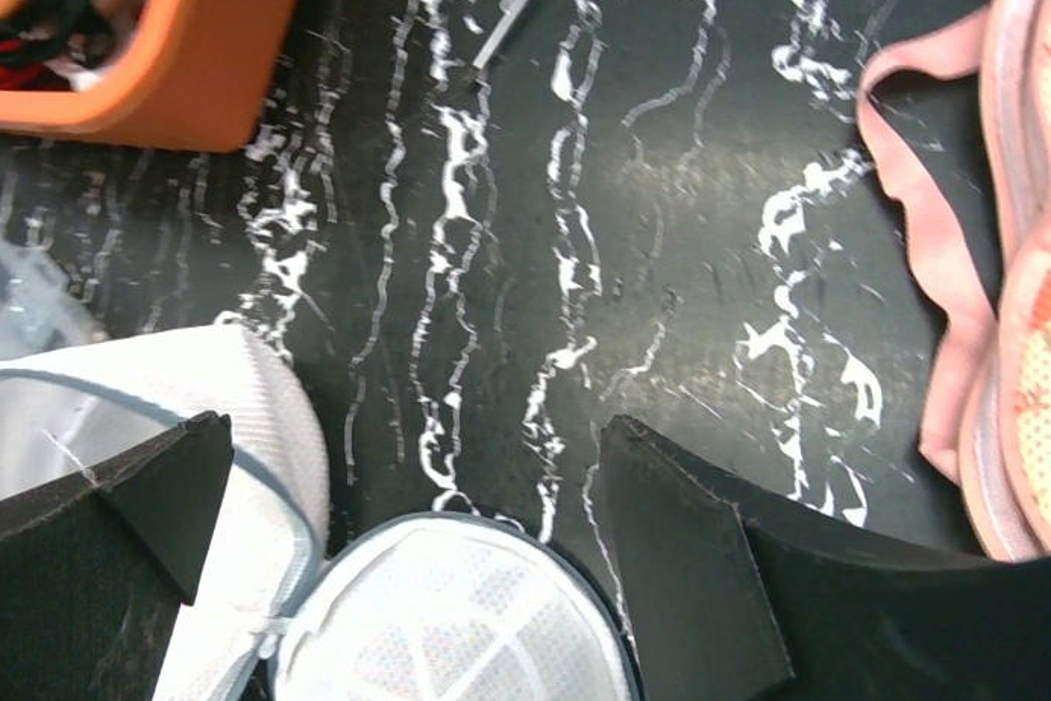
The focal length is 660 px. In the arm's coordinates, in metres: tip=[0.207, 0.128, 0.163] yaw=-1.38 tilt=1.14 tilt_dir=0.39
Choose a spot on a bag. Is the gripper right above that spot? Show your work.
Bag: at (1004, 413)
Spot straight below the gripper: (566, 460)
Offset right in the image ≈ 0.150 m
Offset up in the image ≈ 0.009 m
Image right, in the arm's axes = (cos(yaw), sin(yaw)) = (cos(-1.38), sin(-1.38)) = (0.190, -0.982)
Image up, in the arm's axes = (-sin(yaw), cos(yaw)) = (0.982, 0.190)
Move = offset right × image right + offset up × image up = 0.150 × (0.190, -0.982) + 0.009 × (0.982, 0.190) = (0.037, -0.146) m
Goal = tip + move = (0.207, 0.128) + (0.037, -0.146) = (0.244, -0.018) m
Length of the move = √(0.037² + (-0.146)²) = 0.151 m
Lined up (within 0.02 m)? 0.151 ≥ 0.02, so no
